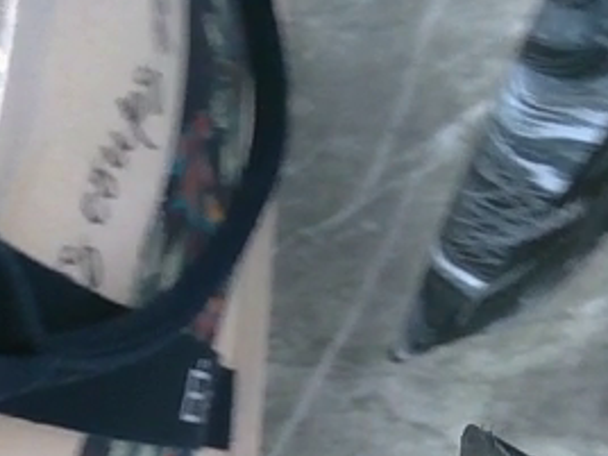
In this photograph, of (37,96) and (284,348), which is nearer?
(37,96)

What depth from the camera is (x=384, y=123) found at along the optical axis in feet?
1.471

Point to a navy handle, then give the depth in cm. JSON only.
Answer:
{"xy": [60, 345], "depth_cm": 19.5}

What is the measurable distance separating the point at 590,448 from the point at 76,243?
249mm

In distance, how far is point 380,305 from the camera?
0.414m

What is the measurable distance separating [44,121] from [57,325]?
1.90 inches

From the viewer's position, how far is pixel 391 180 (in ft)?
1.433

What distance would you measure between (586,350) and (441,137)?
121mm

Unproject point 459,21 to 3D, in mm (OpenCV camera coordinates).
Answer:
(75, -100, 462)

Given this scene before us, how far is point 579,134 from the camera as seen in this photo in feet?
0.694

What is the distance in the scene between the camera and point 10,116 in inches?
7.57

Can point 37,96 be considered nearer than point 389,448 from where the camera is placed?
Yes

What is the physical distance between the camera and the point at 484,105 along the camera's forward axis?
17.45 inches

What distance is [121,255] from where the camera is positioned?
0.253m

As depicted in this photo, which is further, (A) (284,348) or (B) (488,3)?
(B) (488,3)

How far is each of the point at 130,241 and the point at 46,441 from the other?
0.204ft

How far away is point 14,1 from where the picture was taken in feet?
0.635

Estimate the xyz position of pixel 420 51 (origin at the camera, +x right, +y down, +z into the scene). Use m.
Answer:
(0.056, -0.086, 0.460)
